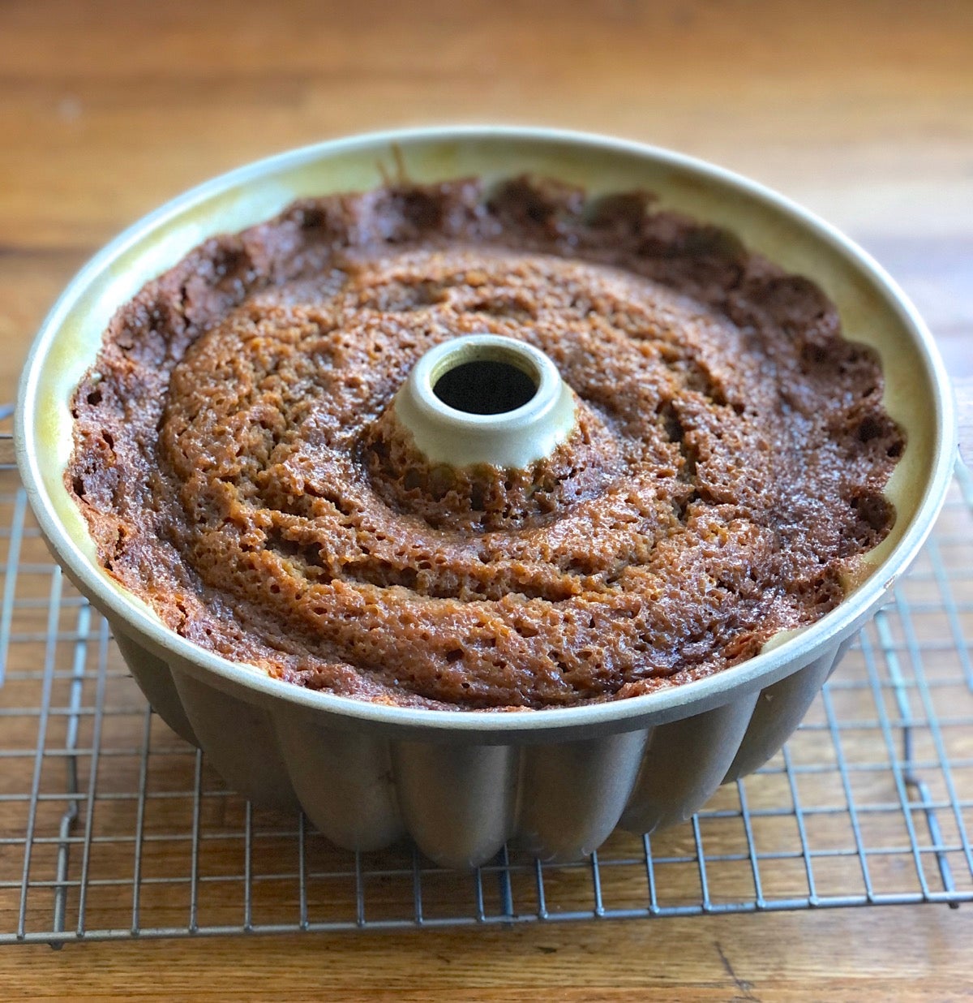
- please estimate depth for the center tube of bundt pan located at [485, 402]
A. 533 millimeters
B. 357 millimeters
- A. 533 millimeters
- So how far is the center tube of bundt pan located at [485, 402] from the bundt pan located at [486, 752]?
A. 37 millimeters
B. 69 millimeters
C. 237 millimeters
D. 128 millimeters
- D. 128 millimeters
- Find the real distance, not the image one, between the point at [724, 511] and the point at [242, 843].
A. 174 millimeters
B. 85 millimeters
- A. 174 millimeters
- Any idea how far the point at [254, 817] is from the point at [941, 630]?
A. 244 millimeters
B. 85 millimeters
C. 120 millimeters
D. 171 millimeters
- A. 244 millimeters
